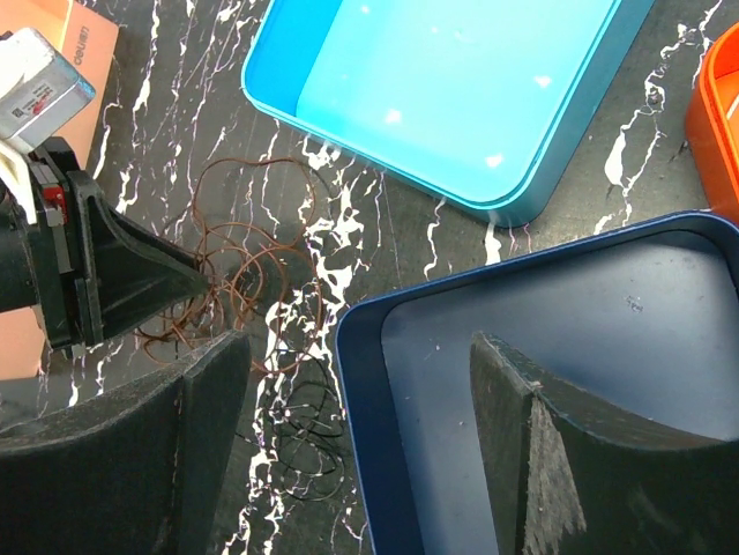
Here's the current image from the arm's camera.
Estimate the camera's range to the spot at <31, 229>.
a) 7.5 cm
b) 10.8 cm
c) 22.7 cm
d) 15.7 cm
c
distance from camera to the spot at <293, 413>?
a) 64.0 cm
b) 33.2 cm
b
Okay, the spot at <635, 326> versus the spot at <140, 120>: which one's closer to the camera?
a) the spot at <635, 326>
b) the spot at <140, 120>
a
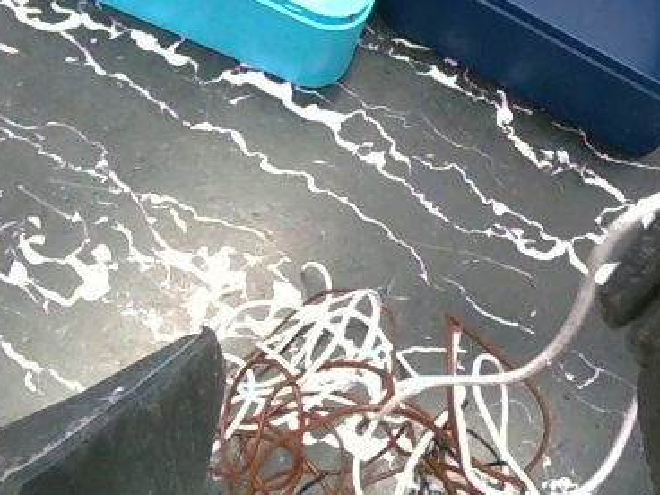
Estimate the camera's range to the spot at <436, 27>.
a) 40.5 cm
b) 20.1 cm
a
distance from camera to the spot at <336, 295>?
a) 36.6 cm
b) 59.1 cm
a
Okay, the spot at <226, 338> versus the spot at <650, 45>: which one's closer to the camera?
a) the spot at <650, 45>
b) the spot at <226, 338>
b
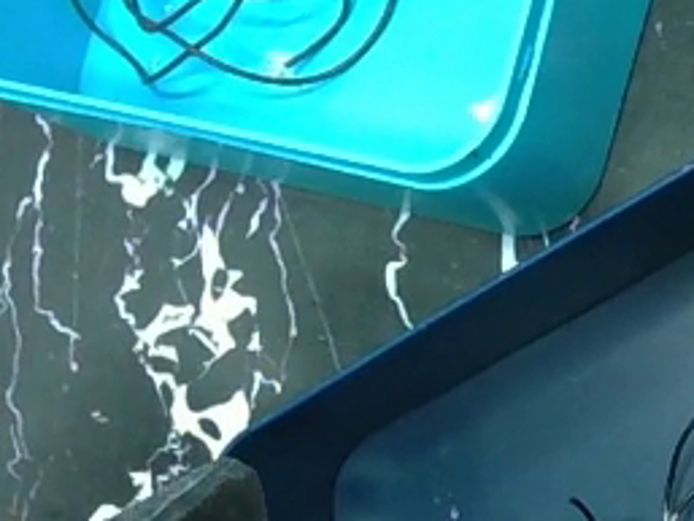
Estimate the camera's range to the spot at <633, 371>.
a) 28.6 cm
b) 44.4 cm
a
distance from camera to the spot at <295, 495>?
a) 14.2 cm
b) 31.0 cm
b
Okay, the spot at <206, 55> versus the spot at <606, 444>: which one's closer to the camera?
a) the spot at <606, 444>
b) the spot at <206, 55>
a
